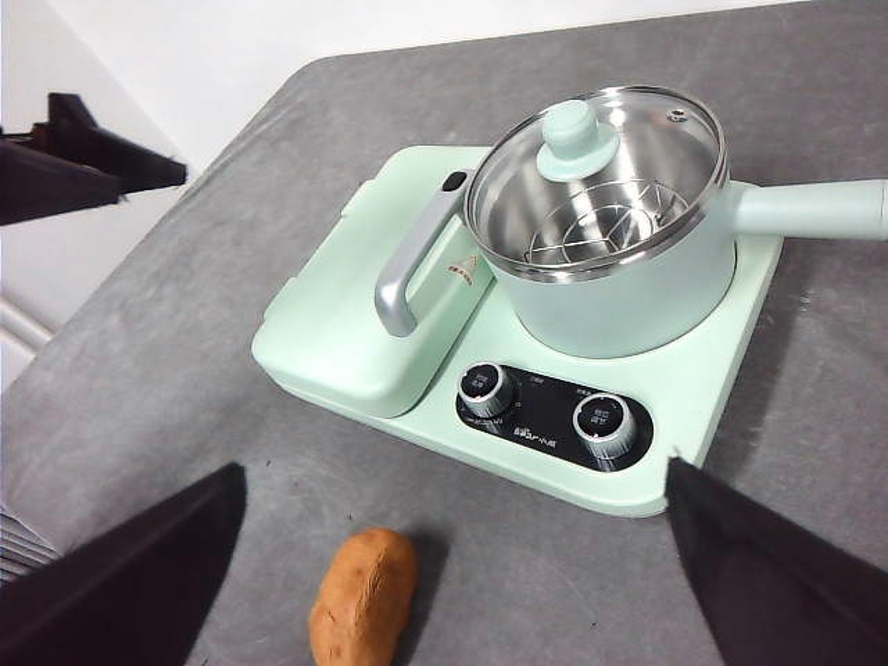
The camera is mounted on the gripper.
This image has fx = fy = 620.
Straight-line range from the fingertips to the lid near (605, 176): 29.6 cm.
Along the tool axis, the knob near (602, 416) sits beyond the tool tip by 21.5 cm.
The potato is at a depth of 37.7 cm.
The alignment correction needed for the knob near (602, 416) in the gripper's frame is 8.5 cm to the right and 10.5 cm down.
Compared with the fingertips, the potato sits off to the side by 5.6 cm to the left.
